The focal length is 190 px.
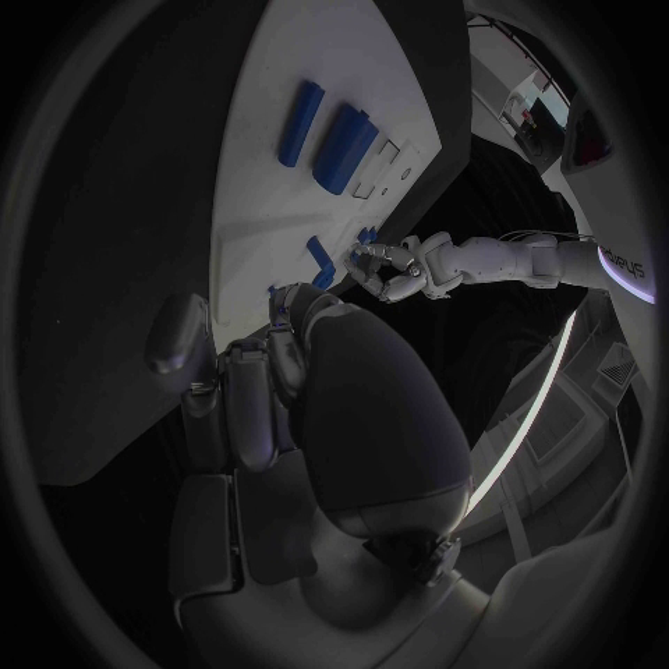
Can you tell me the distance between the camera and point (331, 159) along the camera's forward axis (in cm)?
12.0

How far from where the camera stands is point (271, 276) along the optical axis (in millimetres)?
216

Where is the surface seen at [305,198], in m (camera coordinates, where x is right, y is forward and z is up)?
(-0.023, 0.163, 0.105)

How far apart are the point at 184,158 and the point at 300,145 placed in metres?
0.068

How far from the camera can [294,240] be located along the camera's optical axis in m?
0.197

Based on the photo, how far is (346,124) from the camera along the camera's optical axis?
100 millimetres

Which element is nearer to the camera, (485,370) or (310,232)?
(310,232)

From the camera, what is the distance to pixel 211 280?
0.145 meters

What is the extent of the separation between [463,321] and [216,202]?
109.2cm

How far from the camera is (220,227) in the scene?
114 millimetres

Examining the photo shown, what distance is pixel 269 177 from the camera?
0.378 ft

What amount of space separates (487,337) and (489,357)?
0.102 meters

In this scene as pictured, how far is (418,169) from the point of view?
0.267 meters

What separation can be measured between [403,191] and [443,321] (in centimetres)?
73.9

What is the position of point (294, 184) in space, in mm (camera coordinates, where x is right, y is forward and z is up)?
(-30, 140, 102)

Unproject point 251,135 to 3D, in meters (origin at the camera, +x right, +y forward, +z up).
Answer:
(-0.045, 0.080, 0.092)

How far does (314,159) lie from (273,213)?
0.051 metres

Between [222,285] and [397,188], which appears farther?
[397,188]

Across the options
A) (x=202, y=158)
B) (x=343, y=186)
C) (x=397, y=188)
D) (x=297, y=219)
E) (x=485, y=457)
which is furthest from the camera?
(x=485, y=457)

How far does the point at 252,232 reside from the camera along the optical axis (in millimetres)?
142

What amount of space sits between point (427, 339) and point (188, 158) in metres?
1.008

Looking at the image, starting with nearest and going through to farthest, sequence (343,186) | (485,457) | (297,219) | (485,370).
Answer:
(343,186), (297,219), (485,370), (485,457)

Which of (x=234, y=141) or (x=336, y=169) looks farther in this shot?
(x=336, y=169)
